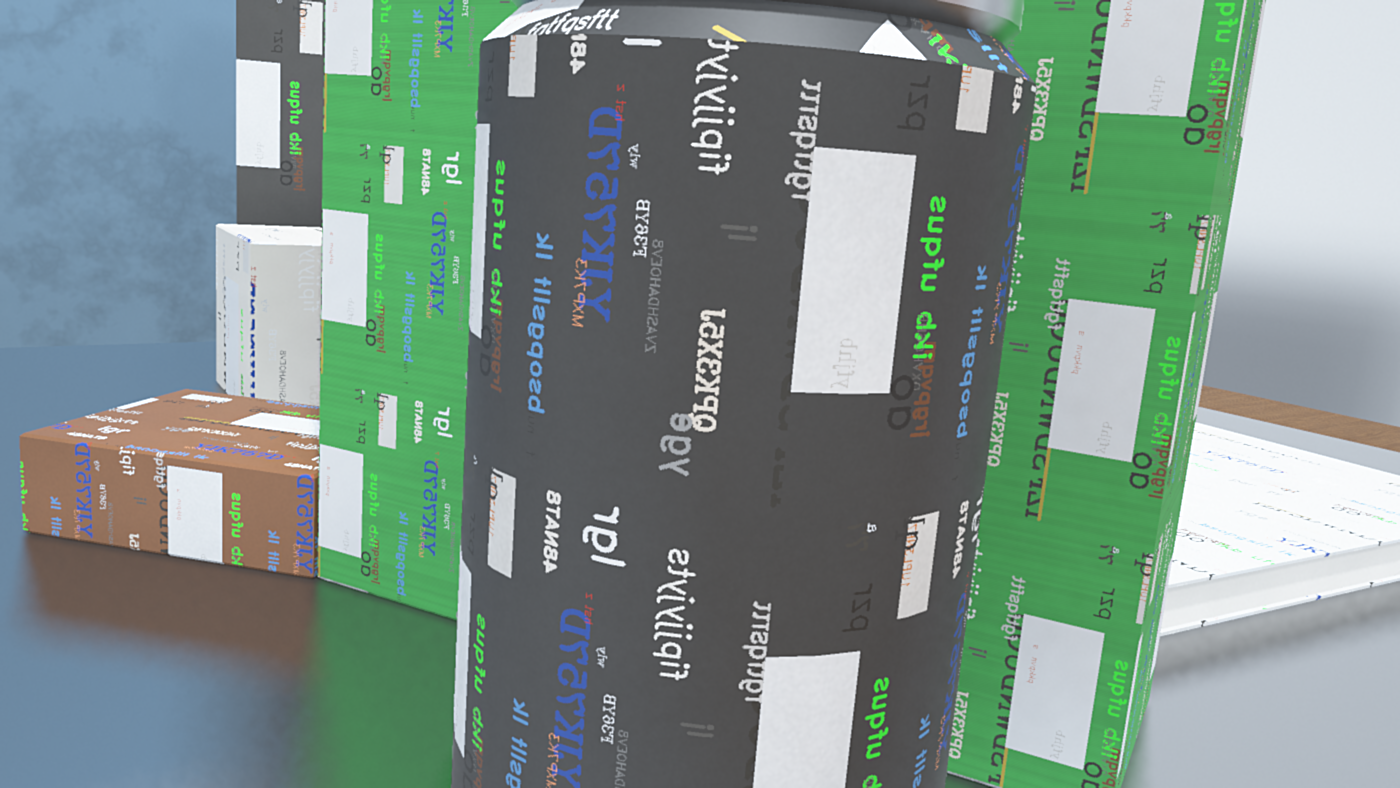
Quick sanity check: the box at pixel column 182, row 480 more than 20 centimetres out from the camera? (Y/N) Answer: Y
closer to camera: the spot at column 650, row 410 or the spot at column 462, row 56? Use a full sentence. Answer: Between the spot at column 650, row 410 and the spot at column 462, row 56, the one that comes first in depth is the spot at column 650, row 410.
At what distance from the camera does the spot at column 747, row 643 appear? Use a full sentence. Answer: Measured from the camera, the spot at column 747, row 643 is 14 centimetres away.
